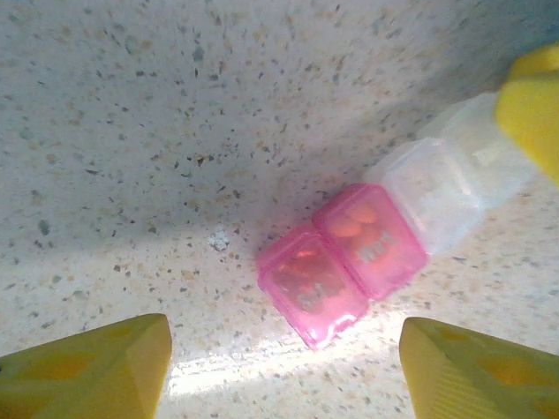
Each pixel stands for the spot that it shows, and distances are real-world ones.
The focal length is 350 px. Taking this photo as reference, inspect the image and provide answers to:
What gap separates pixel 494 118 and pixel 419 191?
0.037 meters

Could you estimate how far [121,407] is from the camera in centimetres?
6.8

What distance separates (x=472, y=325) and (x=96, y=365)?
166 millimetres

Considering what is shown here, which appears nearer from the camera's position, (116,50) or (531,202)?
(116,50)

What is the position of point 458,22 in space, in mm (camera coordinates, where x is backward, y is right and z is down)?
(-146, 77, -80)

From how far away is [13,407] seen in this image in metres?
0.059

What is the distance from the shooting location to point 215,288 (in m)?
0.140

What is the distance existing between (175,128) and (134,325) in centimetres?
7.6

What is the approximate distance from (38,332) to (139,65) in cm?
10.8

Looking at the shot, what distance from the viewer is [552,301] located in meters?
0.174

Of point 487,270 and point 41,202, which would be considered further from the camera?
point 487,270

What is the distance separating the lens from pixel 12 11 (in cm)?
11.5

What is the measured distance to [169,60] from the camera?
12.6 cm

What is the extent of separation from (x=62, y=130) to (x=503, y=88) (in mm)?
156

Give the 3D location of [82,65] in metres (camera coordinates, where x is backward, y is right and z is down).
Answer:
(-0.121, -0.070, -0.051)

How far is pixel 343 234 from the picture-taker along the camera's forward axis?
124mm

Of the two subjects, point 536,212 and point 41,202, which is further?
point 536,212

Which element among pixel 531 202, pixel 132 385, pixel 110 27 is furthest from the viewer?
pixel 531 202

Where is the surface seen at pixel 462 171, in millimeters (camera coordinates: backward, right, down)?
(-130, 69, -14)

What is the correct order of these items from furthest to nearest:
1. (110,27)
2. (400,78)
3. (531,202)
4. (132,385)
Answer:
(531,202) > (400,78) > (110,27) > (132,385)

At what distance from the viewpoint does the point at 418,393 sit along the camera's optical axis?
83mm

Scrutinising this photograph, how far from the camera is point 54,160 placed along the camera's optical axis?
0.404 feet

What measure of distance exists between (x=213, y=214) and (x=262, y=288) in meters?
0.036
